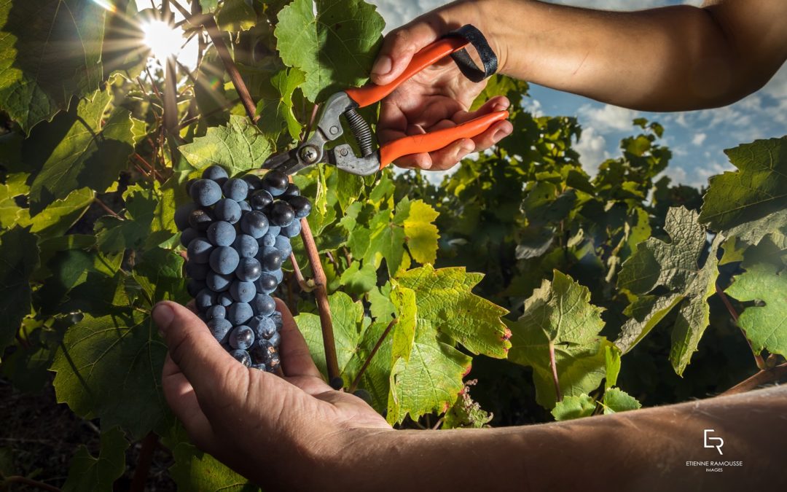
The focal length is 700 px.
What is the real-world size of the pruning shears seen at x=377, y=94 at its longest?
=> About 18.4 centimeters.
Could you figure out which of the grape cluster seen at x=241, y=257 and the black rubber grip loop seen at x=481, y=50 is farther away?
=> The black rubber grip loop.
How long is the vine leaf seen at x=676, y=283 in actual size?
=> About 14.0 centimeters.
